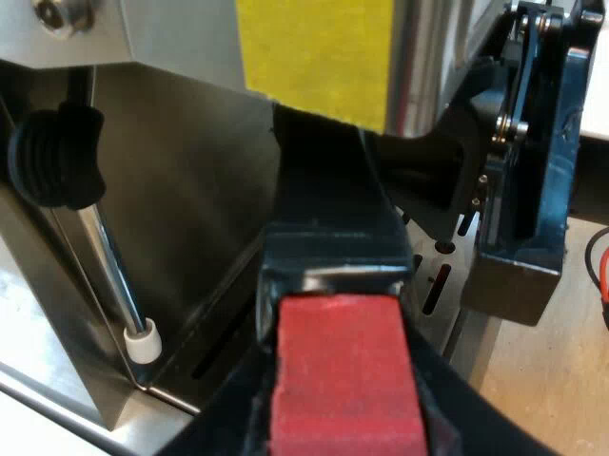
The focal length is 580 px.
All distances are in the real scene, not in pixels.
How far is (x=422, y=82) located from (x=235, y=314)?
0.731 ft

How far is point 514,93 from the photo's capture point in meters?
0.172

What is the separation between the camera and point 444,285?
11.54 inches

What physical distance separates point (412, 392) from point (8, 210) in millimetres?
133

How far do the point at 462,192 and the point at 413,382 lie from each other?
10.3cm

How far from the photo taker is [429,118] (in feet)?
0.238

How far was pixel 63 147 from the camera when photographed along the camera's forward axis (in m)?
0.156

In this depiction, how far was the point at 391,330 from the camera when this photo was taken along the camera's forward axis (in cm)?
9.2

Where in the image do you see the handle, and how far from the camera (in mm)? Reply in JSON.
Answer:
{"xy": [58, 157], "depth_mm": 156}

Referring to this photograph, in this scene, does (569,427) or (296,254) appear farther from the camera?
(569,427)

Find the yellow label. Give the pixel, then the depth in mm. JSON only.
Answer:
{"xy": [314, 52], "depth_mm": 70}

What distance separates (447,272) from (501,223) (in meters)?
0.153

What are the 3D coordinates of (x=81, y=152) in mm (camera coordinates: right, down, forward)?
(-63, -25, 160)

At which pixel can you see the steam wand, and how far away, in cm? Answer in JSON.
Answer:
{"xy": [110, 276], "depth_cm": 19.9}

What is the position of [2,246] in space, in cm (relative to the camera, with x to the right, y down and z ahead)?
(-9.2, 0.1, 17.3)

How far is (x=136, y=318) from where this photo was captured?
22.0 cm

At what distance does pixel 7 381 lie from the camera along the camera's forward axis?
25.7 cm

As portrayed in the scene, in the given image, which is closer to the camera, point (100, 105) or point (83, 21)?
point (83, 21)

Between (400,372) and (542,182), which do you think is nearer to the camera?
(400,372)

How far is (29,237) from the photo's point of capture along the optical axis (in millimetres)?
174

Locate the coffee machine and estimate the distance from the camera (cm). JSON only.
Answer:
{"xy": [170, 199], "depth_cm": 22.9}
